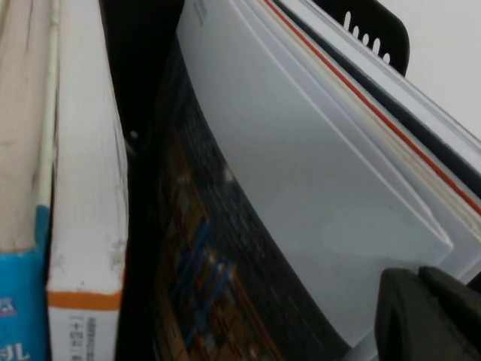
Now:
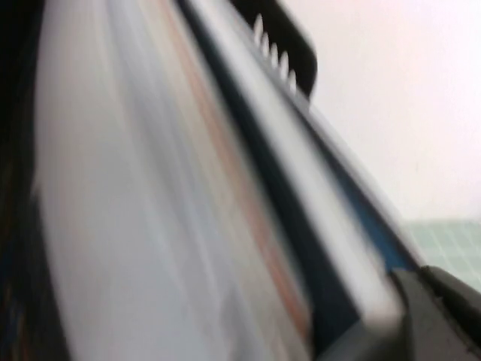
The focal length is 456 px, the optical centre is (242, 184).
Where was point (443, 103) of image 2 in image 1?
out of view
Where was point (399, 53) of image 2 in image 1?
out of view
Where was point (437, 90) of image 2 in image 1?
out of view
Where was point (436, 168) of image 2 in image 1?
out of view
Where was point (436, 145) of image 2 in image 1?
out of view
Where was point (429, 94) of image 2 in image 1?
out of view
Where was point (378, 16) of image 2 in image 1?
out of view
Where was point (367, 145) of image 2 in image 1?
out of view
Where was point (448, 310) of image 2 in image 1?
on the gripper
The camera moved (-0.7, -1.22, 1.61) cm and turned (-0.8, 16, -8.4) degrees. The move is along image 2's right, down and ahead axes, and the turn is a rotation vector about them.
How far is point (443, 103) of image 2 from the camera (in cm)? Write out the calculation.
Match in image 1: out of view, so can't triangulate
Estimated depth ~ 49.6 cm
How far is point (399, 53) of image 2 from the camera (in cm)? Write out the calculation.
Match in image 1: out of view, so can't triangulate
Estimated depth ~ 40.7 cm
